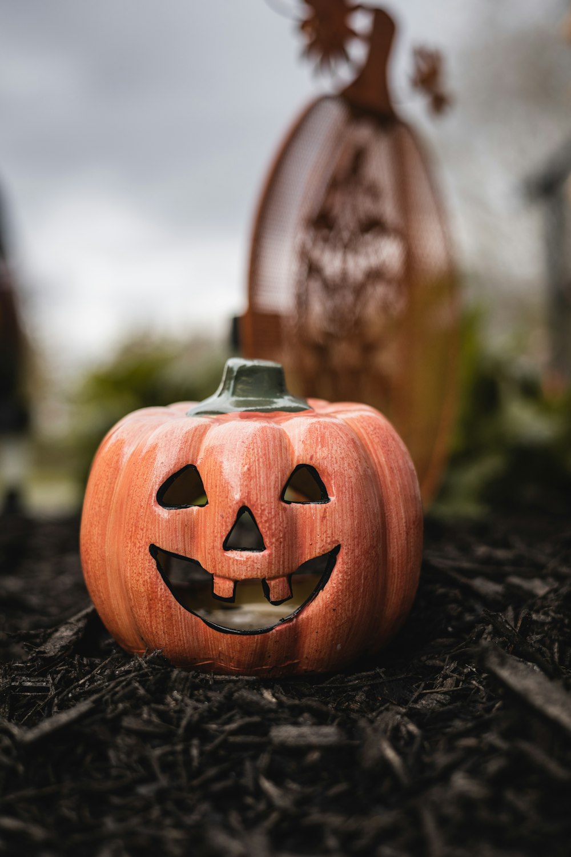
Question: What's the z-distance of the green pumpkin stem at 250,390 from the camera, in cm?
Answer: 43.5 cm.

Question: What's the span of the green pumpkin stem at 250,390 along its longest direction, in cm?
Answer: 5.7 cm.

